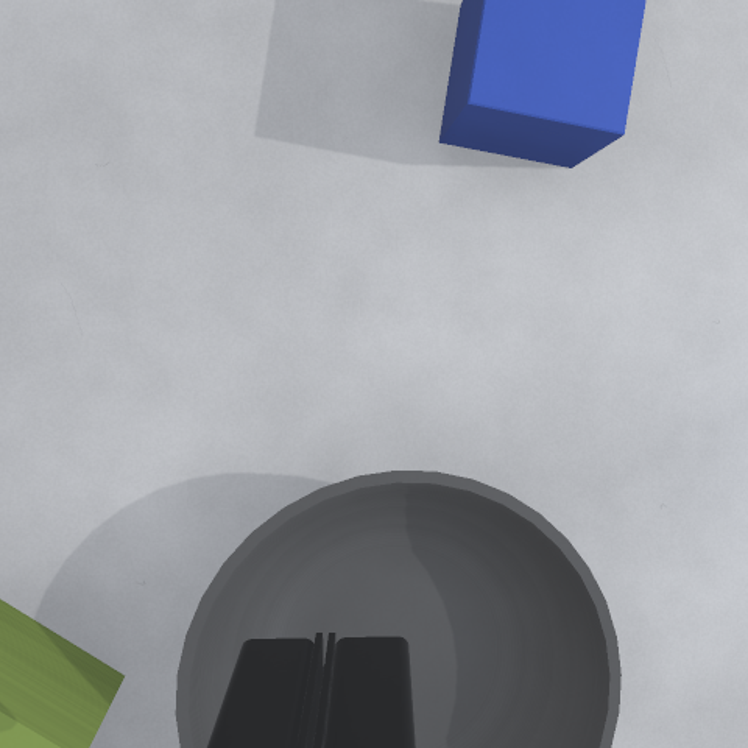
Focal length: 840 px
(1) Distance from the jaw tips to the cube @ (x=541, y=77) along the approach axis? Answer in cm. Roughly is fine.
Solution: 8 centimetres
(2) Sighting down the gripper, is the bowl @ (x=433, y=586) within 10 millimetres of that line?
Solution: No
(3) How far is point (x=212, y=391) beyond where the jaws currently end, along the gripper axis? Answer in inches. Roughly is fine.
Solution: 4 inches
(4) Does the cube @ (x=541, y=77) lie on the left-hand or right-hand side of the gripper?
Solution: Right
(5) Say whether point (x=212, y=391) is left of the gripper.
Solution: Yes
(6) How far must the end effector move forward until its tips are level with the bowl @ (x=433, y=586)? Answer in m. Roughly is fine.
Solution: 0.09 metres
